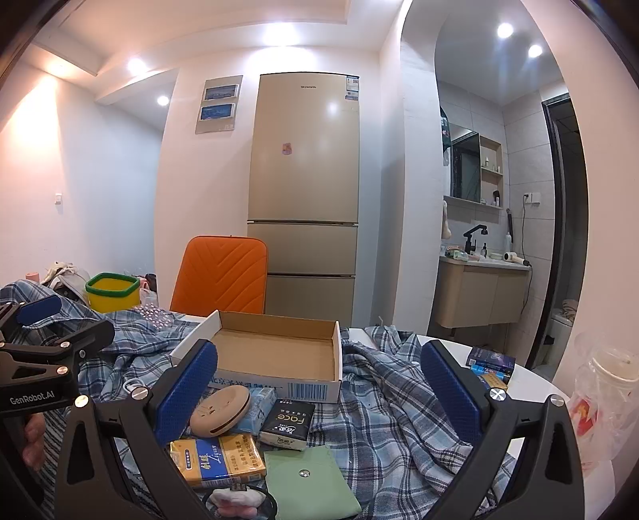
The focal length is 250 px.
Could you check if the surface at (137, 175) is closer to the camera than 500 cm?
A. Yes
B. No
A
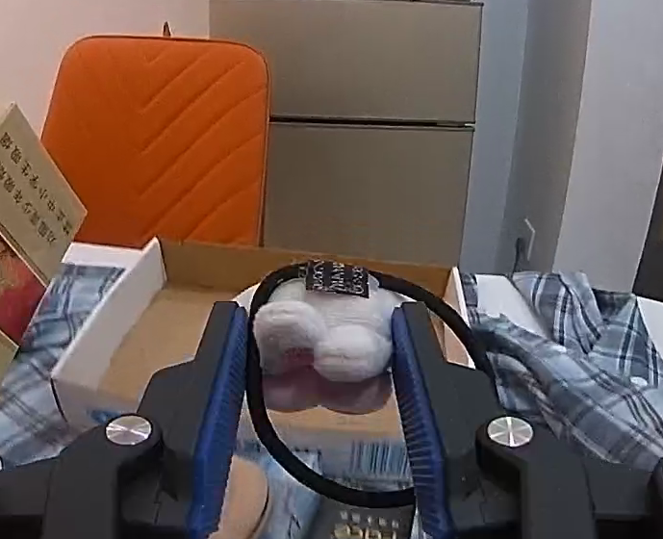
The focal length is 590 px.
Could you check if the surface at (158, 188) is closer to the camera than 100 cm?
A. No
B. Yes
B
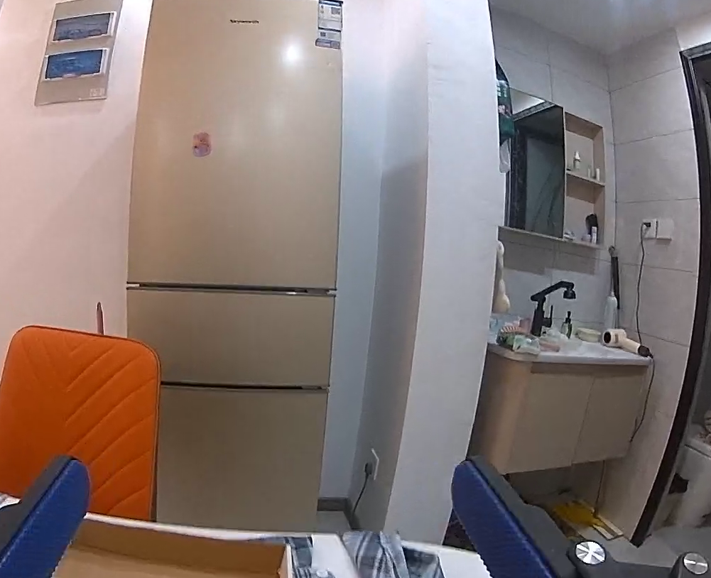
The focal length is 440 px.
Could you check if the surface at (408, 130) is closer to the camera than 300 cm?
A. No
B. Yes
B
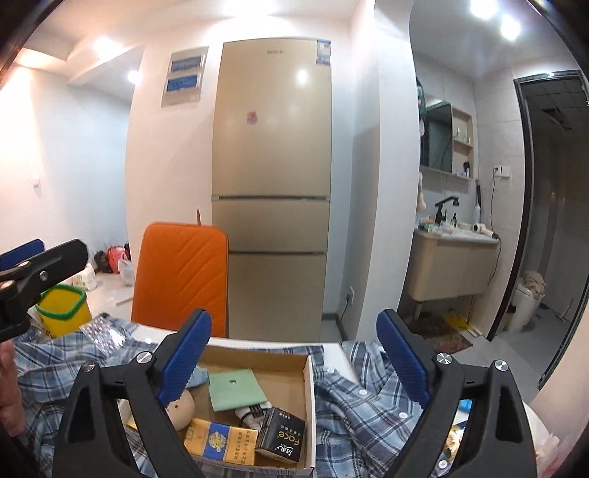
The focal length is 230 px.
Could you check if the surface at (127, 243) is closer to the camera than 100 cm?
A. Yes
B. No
B
